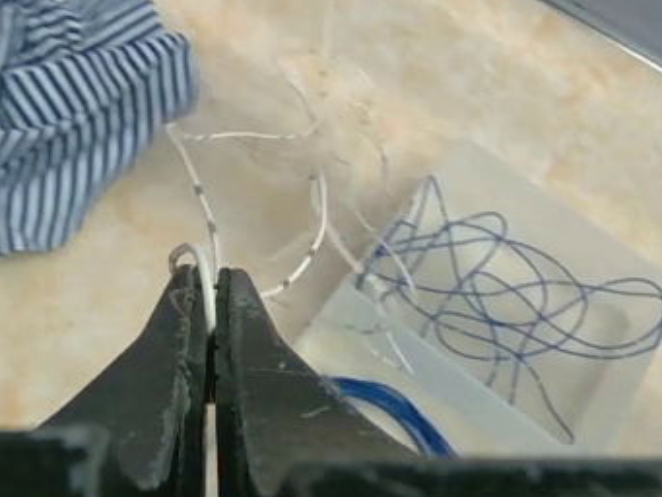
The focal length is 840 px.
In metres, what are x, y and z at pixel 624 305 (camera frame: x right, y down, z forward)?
(0.190, 0.036, 0.590)

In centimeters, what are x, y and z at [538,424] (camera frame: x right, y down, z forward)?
(12.6, 10.8, 55.5)

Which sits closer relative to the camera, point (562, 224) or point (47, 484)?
point (47, 484)

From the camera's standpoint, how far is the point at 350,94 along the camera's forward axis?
0.636m

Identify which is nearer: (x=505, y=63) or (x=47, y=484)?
(x=47, y=484)

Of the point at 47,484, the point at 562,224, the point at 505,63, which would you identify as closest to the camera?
the point at 47,484

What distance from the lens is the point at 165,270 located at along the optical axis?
0.533 metres

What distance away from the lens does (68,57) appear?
52.2cm

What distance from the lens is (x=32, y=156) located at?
523 millimetres

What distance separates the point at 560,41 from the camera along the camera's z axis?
2.360 feet

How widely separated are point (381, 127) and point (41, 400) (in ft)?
1.021

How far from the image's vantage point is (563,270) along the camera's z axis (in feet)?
1.989

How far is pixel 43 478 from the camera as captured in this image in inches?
1.28

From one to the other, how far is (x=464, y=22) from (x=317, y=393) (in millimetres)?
651

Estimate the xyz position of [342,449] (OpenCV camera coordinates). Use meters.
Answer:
(0.001, 0.018, 0.077)

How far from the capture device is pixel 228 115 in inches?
23.54

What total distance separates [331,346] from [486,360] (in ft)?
0.334

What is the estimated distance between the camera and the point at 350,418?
0.278 ft

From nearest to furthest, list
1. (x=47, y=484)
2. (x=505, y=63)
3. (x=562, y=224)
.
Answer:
(x=47, y=484), (x=562, y=224), (x=505, y=63)

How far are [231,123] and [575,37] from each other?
31.6 centimetres

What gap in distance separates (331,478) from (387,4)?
68.9 centimetres

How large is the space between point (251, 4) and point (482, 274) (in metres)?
0.274
